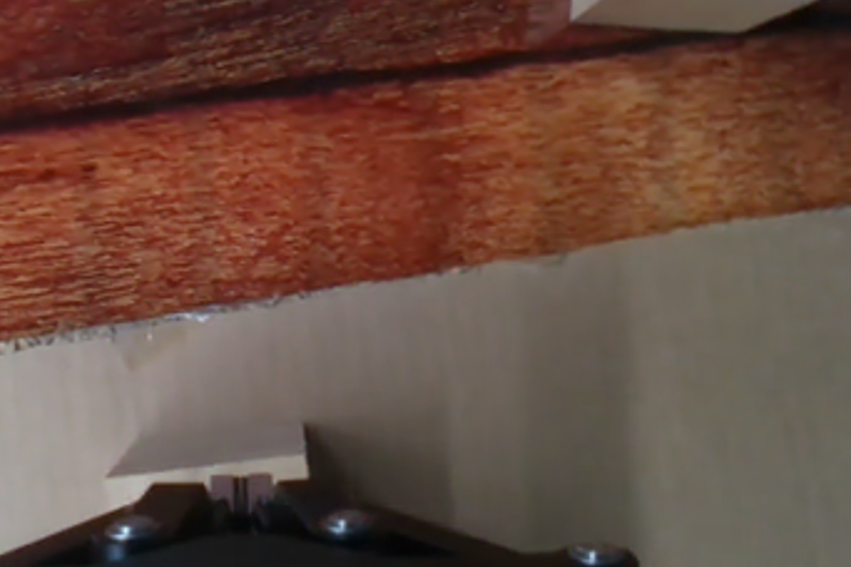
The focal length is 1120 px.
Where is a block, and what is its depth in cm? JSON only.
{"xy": [185, 456], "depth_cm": 33.9}
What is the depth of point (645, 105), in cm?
39.1
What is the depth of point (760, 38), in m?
0.392
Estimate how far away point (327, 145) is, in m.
0.391
